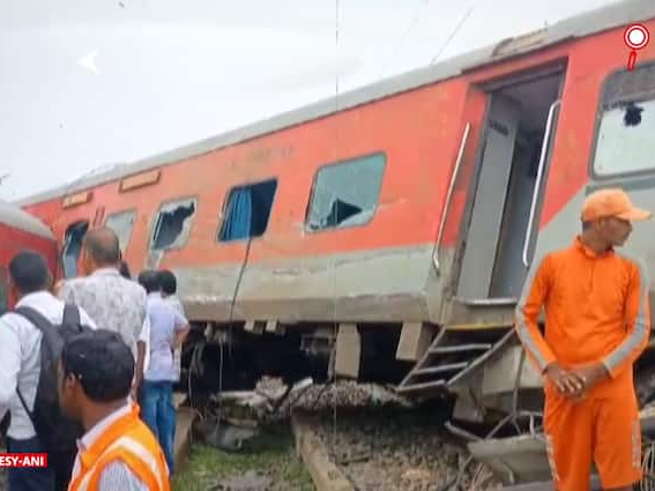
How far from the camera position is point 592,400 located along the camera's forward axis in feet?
10.8

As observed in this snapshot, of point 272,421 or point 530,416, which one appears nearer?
point 530,416

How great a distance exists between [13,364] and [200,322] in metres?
5.46

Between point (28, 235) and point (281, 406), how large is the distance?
3.85 metres

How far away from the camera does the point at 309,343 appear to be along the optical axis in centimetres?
731

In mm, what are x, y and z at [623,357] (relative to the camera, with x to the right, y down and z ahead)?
(1192, 452, 3251)

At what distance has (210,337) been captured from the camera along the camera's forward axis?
8.60m

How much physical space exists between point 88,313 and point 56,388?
57cm

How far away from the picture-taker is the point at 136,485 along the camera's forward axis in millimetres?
1899

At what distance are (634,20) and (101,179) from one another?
818 cm

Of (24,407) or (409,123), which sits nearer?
(24,407)

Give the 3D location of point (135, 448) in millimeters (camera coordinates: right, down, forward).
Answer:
(-455, 483, 1956)

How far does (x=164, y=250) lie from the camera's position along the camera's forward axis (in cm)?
929

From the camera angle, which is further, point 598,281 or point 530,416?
point 530,416

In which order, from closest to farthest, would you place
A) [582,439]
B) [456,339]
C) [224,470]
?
[582,439] < [456,339] < [224,470]

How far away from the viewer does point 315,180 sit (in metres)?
7.18

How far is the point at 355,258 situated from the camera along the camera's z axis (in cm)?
643

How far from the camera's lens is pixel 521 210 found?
6209mm

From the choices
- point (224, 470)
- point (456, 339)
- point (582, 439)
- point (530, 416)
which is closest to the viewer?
point (582, 439)

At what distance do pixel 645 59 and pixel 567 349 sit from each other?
2217mm

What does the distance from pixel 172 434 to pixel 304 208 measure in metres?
2.30

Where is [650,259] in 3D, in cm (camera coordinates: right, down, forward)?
(177, 8, 442)

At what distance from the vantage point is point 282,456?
720 centimetres
